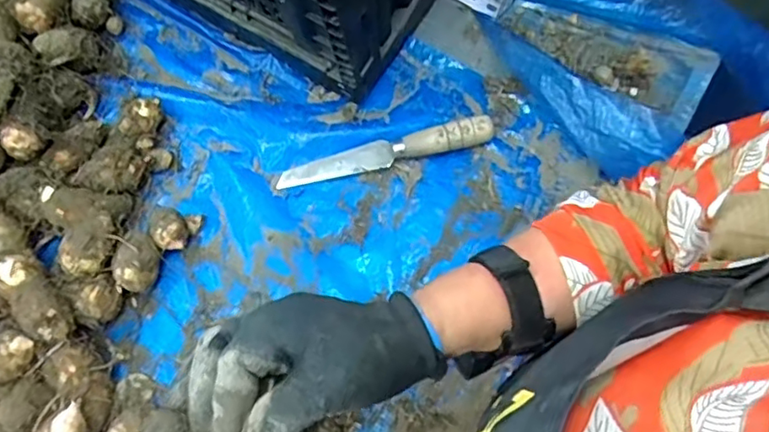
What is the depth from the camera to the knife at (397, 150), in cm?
55.4
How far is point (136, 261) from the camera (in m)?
0.487
